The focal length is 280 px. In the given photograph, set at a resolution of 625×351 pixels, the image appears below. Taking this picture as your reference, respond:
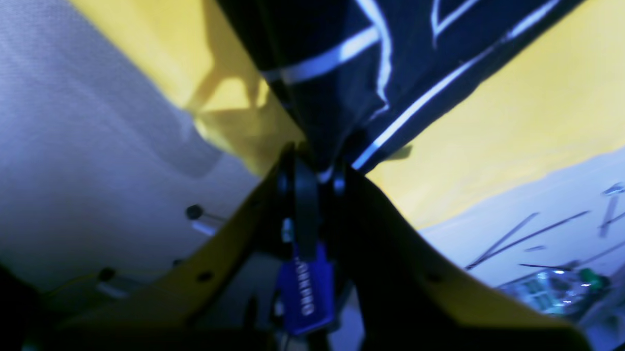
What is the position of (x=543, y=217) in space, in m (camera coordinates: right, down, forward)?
(0.247, 0.045, 0.299)

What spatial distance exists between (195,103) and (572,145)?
268 mm

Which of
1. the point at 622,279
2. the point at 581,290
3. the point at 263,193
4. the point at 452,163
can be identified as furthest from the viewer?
the point at 622,279

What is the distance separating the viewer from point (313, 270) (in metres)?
0.185

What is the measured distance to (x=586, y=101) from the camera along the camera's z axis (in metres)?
0.181

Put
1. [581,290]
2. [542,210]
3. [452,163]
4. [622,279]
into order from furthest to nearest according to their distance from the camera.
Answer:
[622,279], [581,290], [542,210], [452,163]

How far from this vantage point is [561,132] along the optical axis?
0.201 meters

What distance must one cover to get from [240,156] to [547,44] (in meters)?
0.175

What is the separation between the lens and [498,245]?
12.97 inches

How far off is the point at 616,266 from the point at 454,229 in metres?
0.484

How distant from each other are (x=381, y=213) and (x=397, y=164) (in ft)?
0.409

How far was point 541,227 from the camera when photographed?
1.042 ft

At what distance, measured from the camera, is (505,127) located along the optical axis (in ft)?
0.617

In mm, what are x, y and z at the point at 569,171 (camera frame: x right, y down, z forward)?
(224, -3, 243)

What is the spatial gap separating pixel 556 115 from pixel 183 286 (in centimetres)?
23.7

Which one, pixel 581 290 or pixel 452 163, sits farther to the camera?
pixel 581 290

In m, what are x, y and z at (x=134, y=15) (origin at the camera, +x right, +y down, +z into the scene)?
(-0.067, -0.061, 0.107)

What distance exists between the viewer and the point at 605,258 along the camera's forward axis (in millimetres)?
453

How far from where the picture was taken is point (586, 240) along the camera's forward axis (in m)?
0.374

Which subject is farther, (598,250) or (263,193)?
(598,250)

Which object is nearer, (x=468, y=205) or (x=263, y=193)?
(x=263, y=193)

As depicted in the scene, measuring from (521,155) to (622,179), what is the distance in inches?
6.12

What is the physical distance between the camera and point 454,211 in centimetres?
25.6
